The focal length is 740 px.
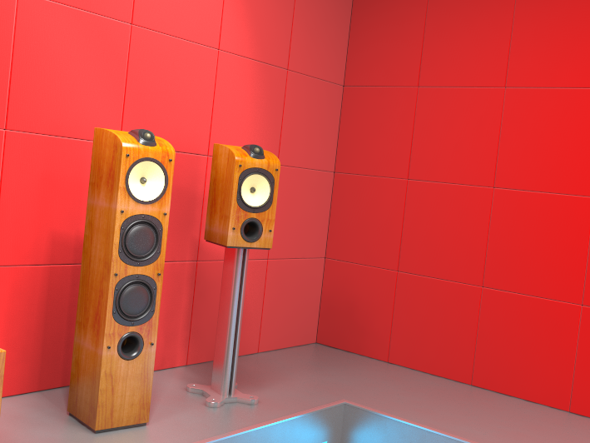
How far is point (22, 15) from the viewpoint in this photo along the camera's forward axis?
2.72 m

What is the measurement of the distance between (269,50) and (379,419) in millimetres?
1872

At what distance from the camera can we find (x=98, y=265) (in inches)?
102

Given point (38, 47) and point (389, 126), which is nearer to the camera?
point (38, 47)

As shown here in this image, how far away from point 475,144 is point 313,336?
57.4 inches

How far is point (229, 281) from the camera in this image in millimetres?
3056

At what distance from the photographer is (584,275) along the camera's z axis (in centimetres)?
333

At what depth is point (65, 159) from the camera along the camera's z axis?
2925mm

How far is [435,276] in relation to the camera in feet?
12.6

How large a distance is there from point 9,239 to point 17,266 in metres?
0.11

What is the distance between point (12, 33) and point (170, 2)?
0.76 metres

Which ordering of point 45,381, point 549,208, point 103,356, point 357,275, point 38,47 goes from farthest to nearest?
point 357,275 → point 549,208 → point 45,381 → point 38,47 → point 103,356

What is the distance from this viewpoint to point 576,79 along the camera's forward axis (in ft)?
11.1

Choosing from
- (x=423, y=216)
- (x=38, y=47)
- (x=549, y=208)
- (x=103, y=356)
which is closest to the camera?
(x=103, y=356)

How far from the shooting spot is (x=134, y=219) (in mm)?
2563

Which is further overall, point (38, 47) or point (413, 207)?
point (413, 207)

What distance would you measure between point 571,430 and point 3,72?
2.67 metres

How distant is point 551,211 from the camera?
3439 millimetres

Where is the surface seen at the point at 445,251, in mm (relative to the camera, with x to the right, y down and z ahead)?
(781, 153, 3792)

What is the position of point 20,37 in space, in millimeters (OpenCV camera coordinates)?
(-996, -670, 2727)

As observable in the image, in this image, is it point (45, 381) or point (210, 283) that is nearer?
point (45, 381)

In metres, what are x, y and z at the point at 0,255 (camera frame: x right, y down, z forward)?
(-1.08, 0.12, 2.77)

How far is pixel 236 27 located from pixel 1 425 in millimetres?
2019
